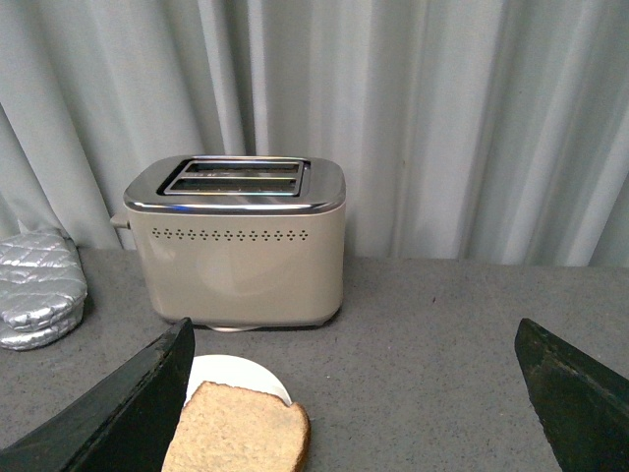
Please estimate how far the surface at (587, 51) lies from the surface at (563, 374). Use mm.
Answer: 563
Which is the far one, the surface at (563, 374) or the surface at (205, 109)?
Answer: surface at (205, 109)
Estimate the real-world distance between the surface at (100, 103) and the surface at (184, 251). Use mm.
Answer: 322
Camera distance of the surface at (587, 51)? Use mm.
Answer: 486
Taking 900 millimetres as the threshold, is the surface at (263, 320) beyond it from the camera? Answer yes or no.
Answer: no
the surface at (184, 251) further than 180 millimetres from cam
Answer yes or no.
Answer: yes
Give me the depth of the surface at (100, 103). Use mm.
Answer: 589
